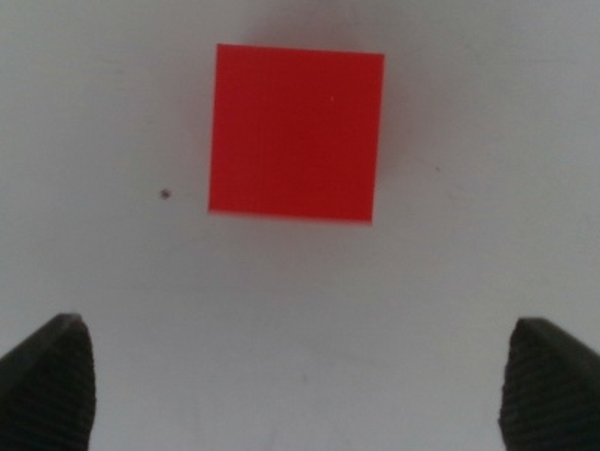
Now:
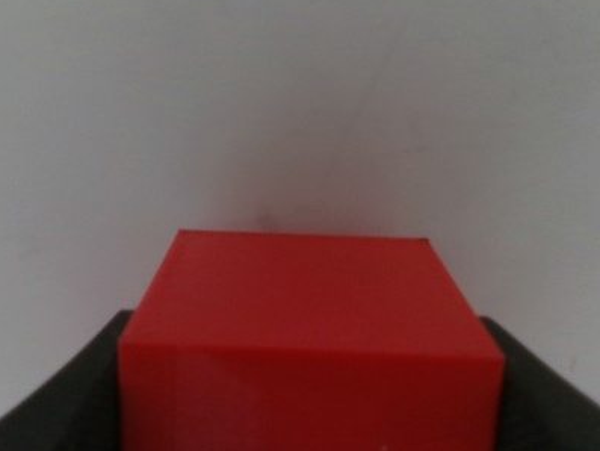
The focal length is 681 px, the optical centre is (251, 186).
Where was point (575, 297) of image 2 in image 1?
[440, 147]
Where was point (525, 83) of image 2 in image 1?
[416, 13]
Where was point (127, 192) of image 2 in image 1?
[177, 59]
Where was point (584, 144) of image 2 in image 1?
[449, 52]
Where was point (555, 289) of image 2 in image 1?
[429, 141]
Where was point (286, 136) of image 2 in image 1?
[275, 33]
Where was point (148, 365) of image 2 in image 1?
moved
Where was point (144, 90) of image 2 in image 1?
out of view
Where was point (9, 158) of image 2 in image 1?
[109, 31]
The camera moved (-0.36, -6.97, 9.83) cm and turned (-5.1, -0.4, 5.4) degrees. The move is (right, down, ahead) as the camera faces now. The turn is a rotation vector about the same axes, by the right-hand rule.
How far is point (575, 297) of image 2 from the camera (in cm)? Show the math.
In image 1: (440, 147)
Lens distortion: small
With the camera's turn undone = (440, 147) rotated by (5.1, 0.4, -5.4) degrees = (440, 68)
Parallax in y = 68 - 297 = -229 px
Pixels from centre = 68 - 186 = -118 px
Depth = (focal length · move down - pixels from centre · move ahead) / parallax = (681 · (-6.97) - (-118) · 9.83) / (-229) = (-4746.57 - (-1159.94)) / (-229) = -3586.63 / (-229) = 15.7 cm
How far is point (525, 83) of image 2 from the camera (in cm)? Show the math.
In image 1: (416, 13)
Lens distortion: small
With the camera's turn undone = (416, 13) rotated by (5.1, 0.4, -5.4) degrees = (405, -69)
Parallax in y = -69 - 83 = -152 px
Pixels from centre = -69 - 186 = -255 px
Depth = (focal length · move down - pixels from centre · move ahead) / parallax = (681 · (-6.97) - (-255) · 9.83) / (-152) = (-4746.57 - (-2506.65)) / (-152) = -2239.92 / (-152) = 14.7 cm
